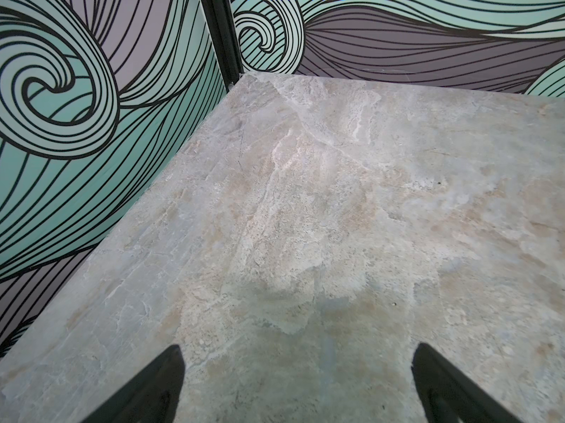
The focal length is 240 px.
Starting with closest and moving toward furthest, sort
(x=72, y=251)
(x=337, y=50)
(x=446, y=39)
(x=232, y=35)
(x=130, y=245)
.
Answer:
(x=130, y=245) → (x=72, y=251) → (x=446, y=39) → (x=337, y=50) → (x=232, y=35)

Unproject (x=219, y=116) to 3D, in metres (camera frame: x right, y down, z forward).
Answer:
(-0.085, -0.123, 0.338)

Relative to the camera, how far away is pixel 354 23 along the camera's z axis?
341mm

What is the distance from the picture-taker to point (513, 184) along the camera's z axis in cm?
21.3

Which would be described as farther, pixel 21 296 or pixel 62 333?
pixel 21 296

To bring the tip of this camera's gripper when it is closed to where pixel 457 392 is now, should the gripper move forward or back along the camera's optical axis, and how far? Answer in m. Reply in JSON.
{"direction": "back", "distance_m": 0.028}

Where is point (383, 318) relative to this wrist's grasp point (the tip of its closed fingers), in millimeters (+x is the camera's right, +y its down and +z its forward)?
(65, 17, 67)

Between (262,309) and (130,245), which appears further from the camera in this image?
(130,245)

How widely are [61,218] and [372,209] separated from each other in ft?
0.986

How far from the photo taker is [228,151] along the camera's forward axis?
289 mm

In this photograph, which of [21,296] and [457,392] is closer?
[457,392]

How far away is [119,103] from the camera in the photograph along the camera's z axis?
0.283m

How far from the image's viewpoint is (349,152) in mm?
265

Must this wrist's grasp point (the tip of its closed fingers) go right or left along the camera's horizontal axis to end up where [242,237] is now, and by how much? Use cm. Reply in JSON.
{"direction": "left", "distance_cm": 4.0}

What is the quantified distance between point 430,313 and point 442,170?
14.4 centimetres

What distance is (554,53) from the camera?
28.3 cm

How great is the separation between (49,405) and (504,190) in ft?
1.255

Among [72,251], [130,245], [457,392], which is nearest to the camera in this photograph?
[457,392]

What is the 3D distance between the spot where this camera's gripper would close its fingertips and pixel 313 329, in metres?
0.075

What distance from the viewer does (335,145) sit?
27.5 cm

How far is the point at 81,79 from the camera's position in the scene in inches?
9.72

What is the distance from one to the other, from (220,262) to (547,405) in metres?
0.224

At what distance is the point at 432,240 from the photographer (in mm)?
189

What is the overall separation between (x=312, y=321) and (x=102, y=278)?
0.577ft

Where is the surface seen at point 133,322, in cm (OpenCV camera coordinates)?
(-10.9, 7.6, 18.0)

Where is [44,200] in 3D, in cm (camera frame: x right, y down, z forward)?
(-21.8, -0.9, 23.3)

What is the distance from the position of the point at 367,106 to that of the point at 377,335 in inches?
10.57
